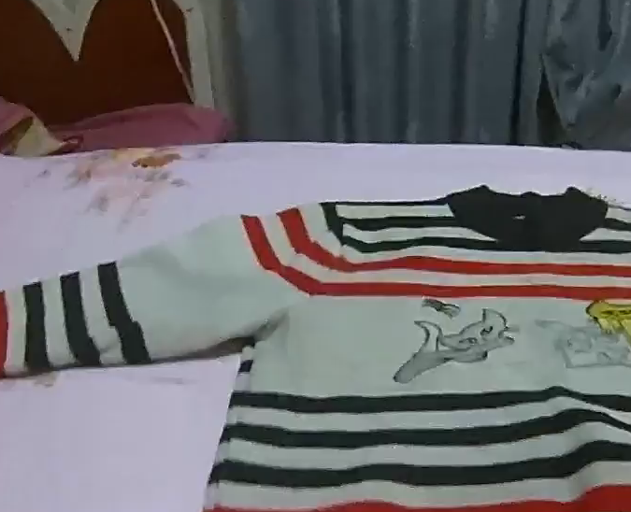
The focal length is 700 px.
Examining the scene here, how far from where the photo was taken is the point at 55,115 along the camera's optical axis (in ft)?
6.506

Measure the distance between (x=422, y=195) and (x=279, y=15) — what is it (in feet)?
4.034

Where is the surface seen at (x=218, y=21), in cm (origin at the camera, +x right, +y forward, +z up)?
(-27.1, 184.3, 65.1)

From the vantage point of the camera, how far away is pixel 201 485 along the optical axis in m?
0.392

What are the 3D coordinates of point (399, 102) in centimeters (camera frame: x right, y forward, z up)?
(21.1, 181.9, 41.0)

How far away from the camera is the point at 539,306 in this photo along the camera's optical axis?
511mm

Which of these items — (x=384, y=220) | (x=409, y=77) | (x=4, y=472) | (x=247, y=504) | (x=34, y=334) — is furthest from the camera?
(x=409, y=77)

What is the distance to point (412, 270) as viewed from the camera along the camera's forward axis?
1.875ft

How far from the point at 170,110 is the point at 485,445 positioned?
1.728 meters

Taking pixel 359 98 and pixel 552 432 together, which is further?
pixel 359 98

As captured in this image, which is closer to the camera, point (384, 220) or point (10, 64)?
point (384, 220)

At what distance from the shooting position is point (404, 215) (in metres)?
0.665

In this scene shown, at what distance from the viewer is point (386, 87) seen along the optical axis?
1807 mm

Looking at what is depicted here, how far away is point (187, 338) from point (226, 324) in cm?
3.1

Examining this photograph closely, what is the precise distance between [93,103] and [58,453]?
1698 mm

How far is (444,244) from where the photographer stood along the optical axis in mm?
610

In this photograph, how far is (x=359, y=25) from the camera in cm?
173.8

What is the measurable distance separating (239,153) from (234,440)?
530 mm

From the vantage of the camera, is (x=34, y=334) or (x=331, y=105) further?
(x=331, y=105)

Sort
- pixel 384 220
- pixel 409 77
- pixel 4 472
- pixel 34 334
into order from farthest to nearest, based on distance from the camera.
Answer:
pixel 409 77, pixel 384 220, pixel 34 334, pixel 4 472

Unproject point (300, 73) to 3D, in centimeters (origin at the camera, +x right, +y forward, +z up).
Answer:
(-4.6, 182.3, 48.7)

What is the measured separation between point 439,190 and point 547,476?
40.1 cm

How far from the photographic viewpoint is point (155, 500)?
1.281 feet
